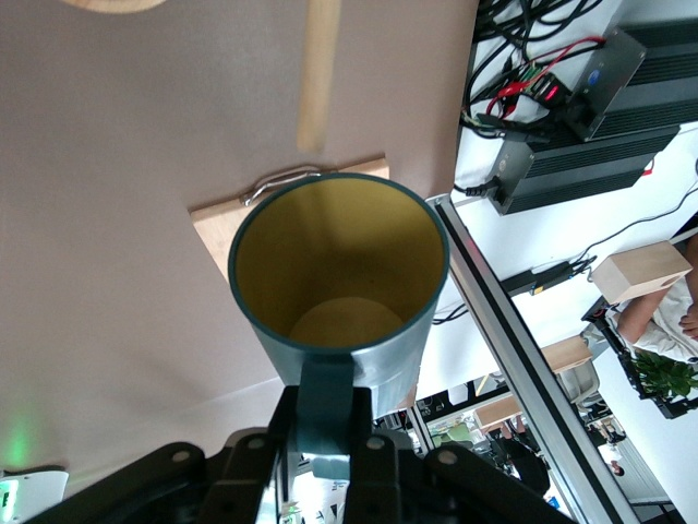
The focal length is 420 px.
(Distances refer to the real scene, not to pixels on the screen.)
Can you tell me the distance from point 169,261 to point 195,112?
220 mm

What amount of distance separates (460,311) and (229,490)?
3.177ft

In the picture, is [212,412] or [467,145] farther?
[212,412]

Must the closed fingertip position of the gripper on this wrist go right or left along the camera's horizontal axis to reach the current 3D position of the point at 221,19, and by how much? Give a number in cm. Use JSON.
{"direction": "left", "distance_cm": 9.2}

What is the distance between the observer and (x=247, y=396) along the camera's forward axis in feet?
3.32

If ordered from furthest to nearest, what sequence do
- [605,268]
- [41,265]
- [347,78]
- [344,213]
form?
[605,268]
[41,265]
[347,78]
[344,213]

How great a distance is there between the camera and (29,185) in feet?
1.28

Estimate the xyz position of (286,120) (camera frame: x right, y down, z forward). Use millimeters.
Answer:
(-67, -147, 425)

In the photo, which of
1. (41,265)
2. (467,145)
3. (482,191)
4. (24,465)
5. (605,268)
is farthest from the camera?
(605,268)

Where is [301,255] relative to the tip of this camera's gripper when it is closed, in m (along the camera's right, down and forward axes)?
(-0.013, -0.067, 0.034)

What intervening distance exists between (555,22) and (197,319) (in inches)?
24.00

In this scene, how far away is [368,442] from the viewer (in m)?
0.12

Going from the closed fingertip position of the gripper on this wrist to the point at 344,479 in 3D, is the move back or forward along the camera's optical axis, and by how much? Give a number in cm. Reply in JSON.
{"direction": "back", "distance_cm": 1.9}

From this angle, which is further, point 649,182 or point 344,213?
point 649,182

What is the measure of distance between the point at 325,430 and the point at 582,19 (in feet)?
1.67

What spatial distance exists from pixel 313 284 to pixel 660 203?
0.97 meters

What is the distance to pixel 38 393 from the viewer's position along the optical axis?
2.265ft

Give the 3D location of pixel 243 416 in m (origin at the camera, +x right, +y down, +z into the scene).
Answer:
(-0.289, 0.398, 1.122)

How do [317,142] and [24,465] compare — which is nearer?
[317,142]

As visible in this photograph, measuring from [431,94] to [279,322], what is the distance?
355 mm

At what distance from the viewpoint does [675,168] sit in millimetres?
784

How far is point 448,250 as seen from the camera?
154mm

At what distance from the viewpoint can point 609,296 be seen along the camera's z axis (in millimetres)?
1087

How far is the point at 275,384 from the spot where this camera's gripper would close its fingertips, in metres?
0.89

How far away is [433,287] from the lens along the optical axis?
17.0cm

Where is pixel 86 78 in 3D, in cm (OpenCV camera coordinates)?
(-21.1, -14.9, 33.2)

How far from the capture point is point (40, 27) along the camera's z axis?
297mm
